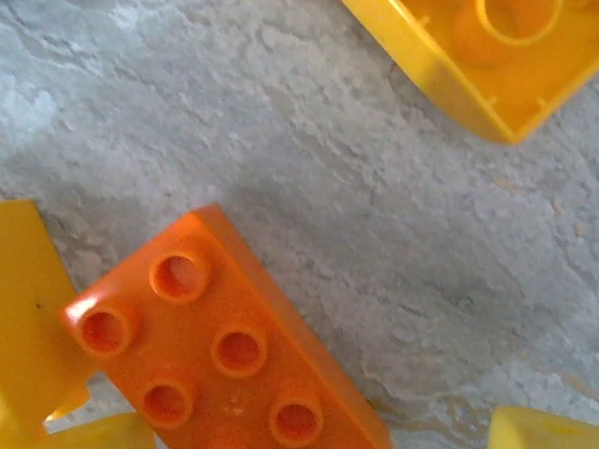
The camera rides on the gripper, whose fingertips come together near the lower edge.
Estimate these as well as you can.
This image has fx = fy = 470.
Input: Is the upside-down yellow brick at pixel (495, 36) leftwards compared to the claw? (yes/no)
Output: no
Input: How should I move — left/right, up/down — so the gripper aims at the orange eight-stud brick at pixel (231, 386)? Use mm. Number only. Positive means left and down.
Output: 16, -15
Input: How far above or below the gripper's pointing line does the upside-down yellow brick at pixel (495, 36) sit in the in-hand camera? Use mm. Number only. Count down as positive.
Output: -71
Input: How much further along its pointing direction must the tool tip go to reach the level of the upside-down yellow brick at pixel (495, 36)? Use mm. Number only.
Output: 11
